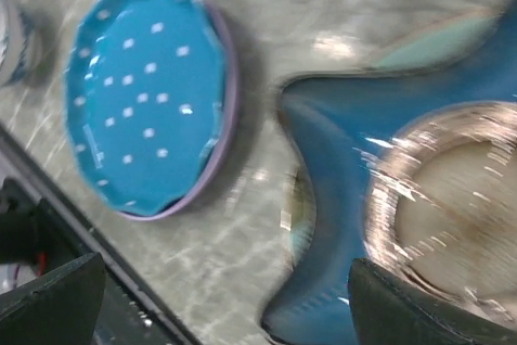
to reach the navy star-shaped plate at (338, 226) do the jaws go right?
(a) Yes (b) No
a
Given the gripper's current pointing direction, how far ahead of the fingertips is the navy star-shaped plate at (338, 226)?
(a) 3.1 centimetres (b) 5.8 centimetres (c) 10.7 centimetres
b
